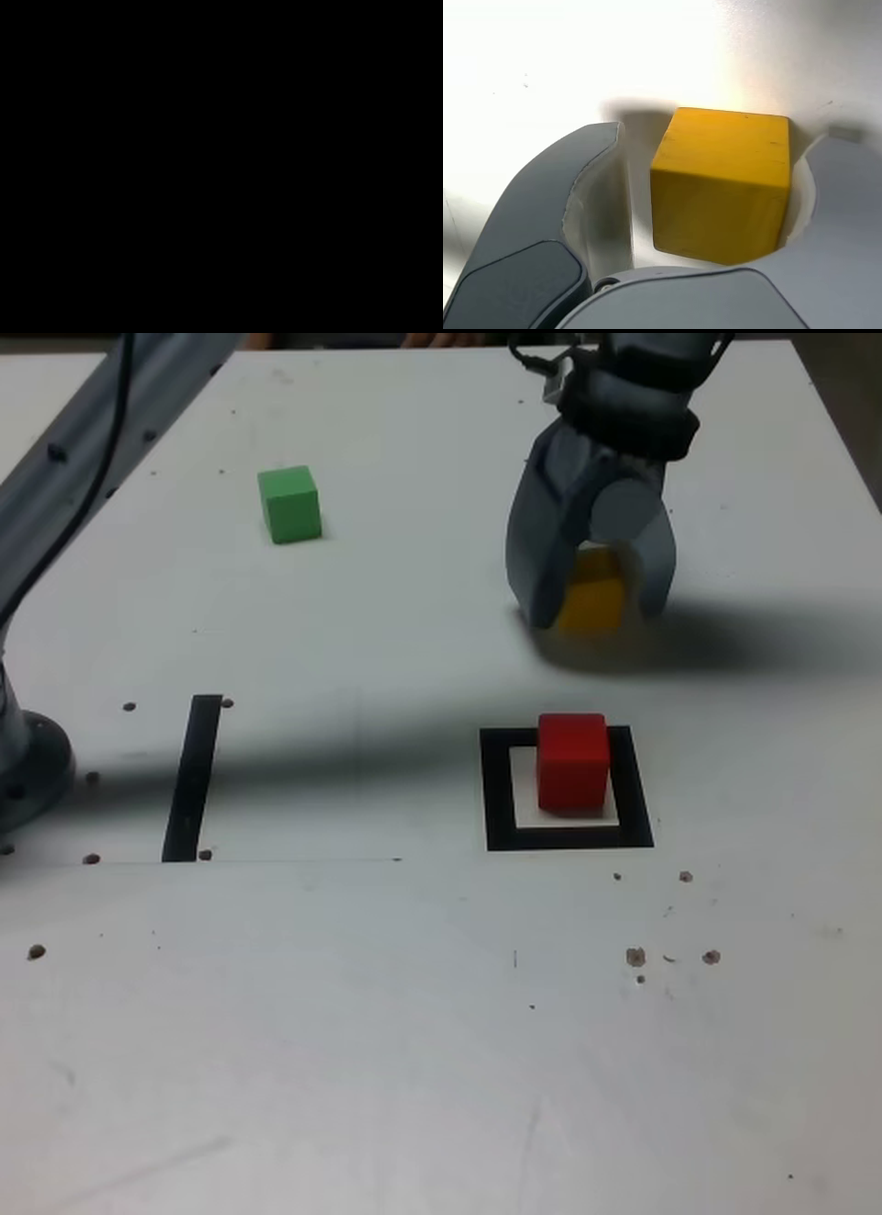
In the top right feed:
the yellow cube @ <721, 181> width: 1.5 inches
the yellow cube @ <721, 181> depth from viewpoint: 4.0 inches
